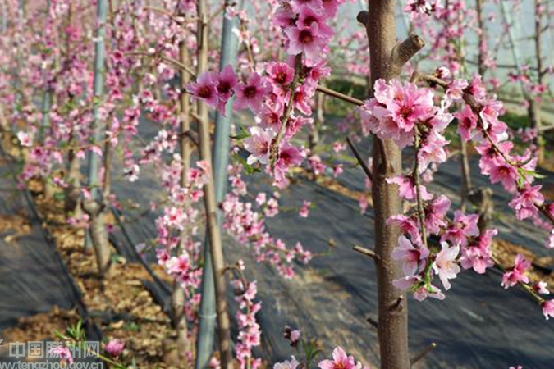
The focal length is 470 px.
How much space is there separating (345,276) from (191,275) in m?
3.02

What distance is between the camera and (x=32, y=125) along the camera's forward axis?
6.21 m

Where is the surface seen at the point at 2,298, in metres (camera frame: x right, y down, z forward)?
(-2.93, 1.22, 5.15)

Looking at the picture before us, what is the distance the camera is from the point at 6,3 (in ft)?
34.9

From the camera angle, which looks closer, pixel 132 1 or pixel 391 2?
pixel 391 2

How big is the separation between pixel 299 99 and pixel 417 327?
4265 mm

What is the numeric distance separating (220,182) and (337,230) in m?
4.80

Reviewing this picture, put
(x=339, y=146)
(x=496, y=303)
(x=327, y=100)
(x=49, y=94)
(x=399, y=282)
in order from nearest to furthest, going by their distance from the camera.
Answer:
(x=399, y=282) → (x=496, y=303) → (x=339, y=146) → (x=49, y=94) → (x=327, y=100)

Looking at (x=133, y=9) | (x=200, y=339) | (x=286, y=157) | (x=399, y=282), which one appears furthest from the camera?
(x=133, y=9)

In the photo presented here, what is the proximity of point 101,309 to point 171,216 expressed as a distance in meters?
2.05

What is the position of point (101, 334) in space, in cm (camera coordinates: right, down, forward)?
(-161, 138, 443)

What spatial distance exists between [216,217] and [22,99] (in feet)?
27.8

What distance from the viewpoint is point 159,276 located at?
5.61 metres

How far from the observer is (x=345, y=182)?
9331 mm

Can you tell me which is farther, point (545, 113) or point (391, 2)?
point (545, 113)

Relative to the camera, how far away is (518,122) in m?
12.3

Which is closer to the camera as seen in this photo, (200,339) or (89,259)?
(200,339)

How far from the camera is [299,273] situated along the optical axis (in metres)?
5.92

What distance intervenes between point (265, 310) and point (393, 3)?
440cm

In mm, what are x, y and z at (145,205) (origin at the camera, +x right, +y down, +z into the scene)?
(-2214, 351, 8070)

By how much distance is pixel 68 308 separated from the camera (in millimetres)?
4974

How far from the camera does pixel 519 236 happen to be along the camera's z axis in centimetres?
683

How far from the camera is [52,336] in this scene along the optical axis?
449 cm
